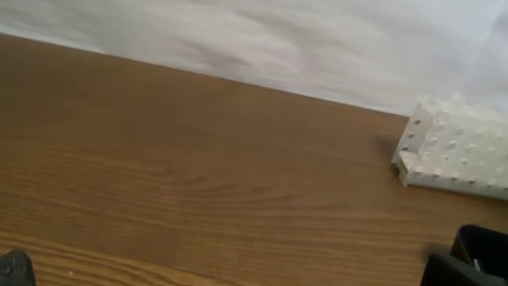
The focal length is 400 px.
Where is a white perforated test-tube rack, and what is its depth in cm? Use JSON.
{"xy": [476, 151], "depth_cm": 44.1}
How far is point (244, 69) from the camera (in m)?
0.632
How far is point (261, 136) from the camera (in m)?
0.503
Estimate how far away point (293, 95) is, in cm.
63.2
